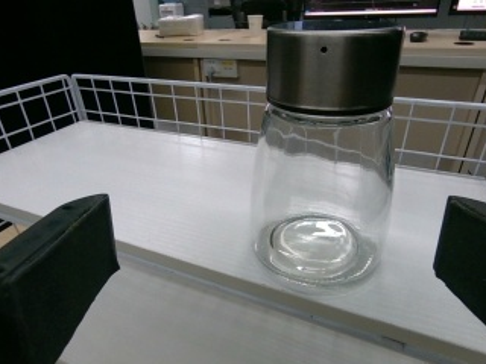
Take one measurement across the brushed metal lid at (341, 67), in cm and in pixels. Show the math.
True size: about 4.5 cm
Opposite edges: (268, 67), (397, 67)
Size in the image = 397 - 268 = 129 px
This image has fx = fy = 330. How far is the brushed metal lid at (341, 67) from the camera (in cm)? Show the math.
Depth = focal length * true size / size in the image = 330 * 4.5 / 129 = 11.5 cm
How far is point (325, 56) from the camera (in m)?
0.106
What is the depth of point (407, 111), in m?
1.309
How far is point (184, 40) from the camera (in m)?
1.658
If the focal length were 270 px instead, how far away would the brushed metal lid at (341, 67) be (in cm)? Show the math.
Depth = focal length * true size / size in the image = 270 * 4.5 / 129 = 9.4 cm
